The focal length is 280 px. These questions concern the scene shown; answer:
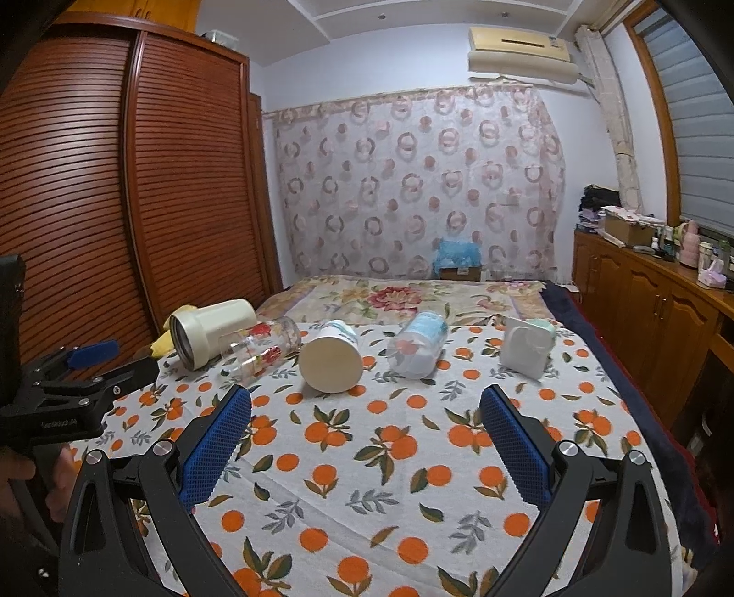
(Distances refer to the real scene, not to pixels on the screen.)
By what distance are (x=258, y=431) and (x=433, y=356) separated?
204 mm

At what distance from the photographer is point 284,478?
20.3cm

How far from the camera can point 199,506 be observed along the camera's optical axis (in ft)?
0.54

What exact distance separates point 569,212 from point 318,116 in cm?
214.9

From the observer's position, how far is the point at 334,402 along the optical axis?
0.972 feet

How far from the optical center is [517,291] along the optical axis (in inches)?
49.84

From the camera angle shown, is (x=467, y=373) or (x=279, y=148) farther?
(x=279, y=148)

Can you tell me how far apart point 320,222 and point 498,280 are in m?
1.50

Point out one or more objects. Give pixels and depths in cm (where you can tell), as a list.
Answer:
- paper cup (331, 356): 29.8 cm
- cloth (367, 482): 19.6 cm
- plastic cup (418, 344): 30.3 cm
- square container (528, 347): 28.8 cm
- floral glass (262, 347)

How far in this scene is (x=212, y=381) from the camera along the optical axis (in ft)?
1.14

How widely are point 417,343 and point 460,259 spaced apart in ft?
6.01

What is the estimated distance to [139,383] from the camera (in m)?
0.13

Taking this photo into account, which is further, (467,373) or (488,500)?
(467,373)

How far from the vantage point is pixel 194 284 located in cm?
98.2

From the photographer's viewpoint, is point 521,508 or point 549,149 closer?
point 521,508

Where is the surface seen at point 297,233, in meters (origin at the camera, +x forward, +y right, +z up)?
(2.340, -0.589, 0.659)

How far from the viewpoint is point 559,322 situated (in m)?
0.92

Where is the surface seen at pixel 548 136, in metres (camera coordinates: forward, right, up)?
(1.486, 1.369, 1.296)
